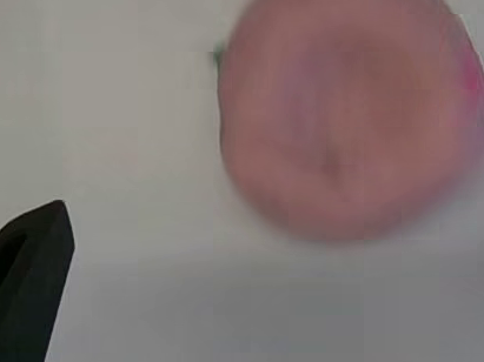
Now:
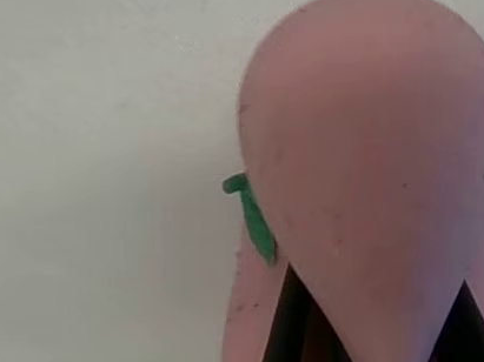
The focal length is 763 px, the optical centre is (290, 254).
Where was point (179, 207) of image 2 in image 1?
[205, 101]
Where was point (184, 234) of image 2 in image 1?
[207, 121]
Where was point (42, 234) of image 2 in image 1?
[105, 116]
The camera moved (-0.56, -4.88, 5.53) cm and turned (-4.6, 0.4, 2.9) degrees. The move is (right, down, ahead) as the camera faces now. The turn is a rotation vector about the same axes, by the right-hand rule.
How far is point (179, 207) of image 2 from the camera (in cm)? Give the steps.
Match in image 1: (205, 101)
Lens distortion: small
Corrected for the turn = (205, 101) rotated by (4.6, -0.4, -2.9) degrees = (189, 41)
Shift in y = 41 - 207 = -166 px
Pixels from centre = 41 - 254 = -213 px
Depth = (focal length * move down - pixels from centre * move ahead) / shift = (763 * (-4.88) - (-213) * 5.53) / (-166) = (-3723.44 - (-1177.89)) / (-166) = -2545.55 / (-166) = 15.3 cm
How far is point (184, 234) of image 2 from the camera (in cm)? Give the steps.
Match in image 1: (207, 121)
Lens distortion: small
Corrected for the turn = (207, 121) rotated by (4.6, -0.4, -2.9) degrees = (192, 61)
Shift in y = 61 - 234 = -173 px
Pixels from centre = 61 - 254 = -193 px
Depth = (focal length * move down - pixels from centre * move ahead) / shift = (763 * (-4.88) - (-193) * 5.53) / (-173) = (-3723.44 - (-1067.29)) / (-173) = -2656.15 / (-173) = 15.4 cm
